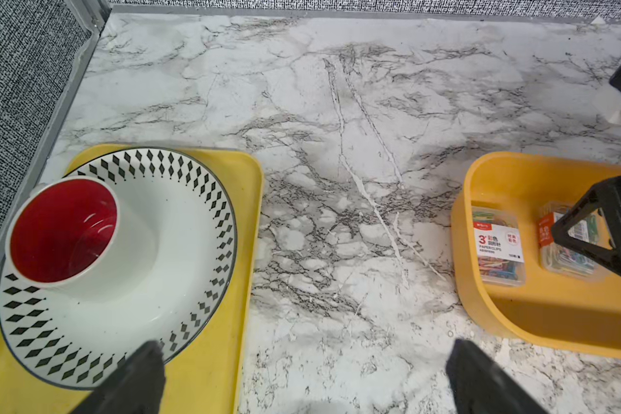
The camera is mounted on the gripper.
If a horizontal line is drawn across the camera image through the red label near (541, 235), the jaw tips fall below it.
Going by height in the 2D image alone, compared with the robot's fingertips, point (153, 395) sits lower.
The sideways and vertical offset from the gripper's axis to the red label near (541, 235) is 24.5 cm right and 12.0 cm down.
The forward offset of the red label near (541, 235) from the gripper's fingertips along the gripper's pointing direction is 20.8 cm.
